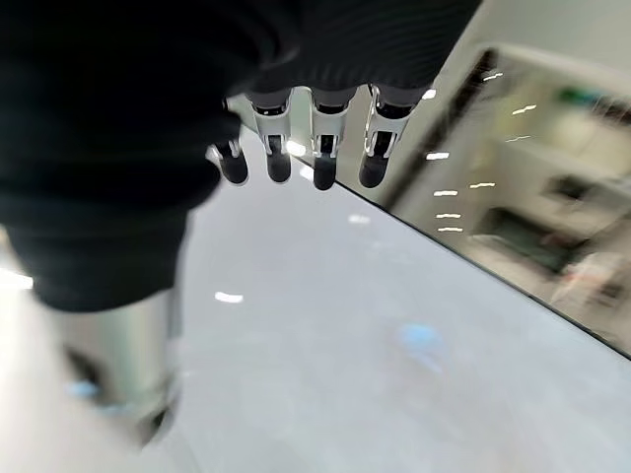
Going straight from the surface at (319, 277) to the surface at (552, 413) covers 35 centimeters.
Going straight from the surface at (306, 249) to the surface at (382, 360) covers 23 centimeters.
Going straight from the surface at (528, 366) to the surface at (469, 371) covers 6 centimeters.
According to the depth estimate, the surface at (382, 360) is 45 centimeters from the camera.
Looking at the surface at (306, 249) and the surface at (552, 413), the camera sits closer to the surface at (552, 413).
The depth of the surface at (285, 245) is 61 centimeters.
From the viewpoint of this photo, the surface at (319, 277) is 55 centimeters away.
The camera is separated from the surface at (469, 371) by 38 centimeters.
